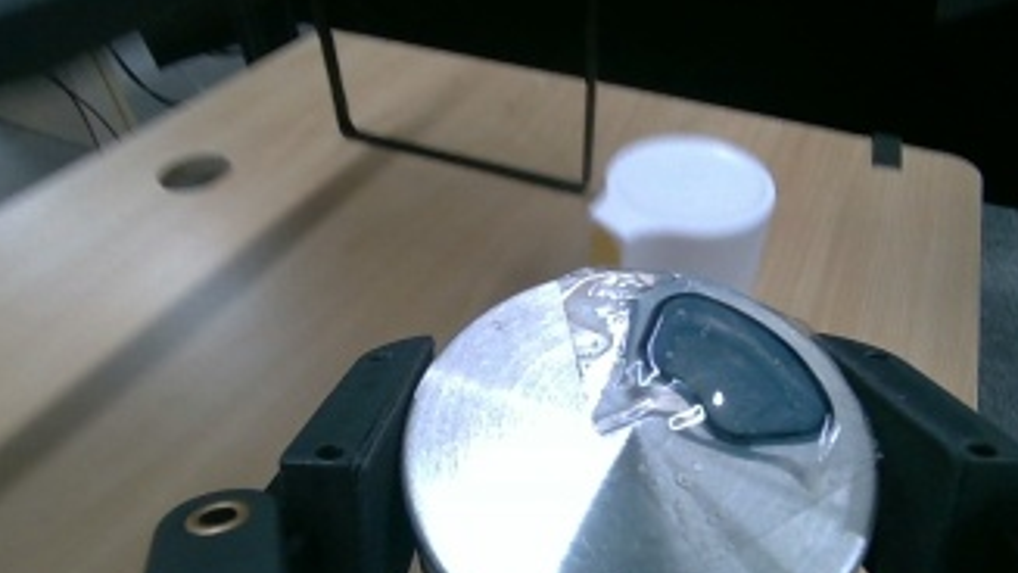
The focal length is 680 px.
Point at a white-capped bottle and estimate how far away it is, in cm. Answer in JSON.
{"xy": [683, 203], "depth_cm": 35.4}
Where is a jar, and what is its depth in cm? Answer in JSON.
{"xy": [639, 499], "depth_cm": 7.4}
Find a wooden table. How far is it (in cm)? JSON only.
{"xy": [122, 312], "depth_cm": 51.4}
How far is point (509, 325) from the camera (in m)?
0.092
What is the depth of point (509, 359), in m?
0.088
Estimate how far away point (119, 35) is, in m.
0.250
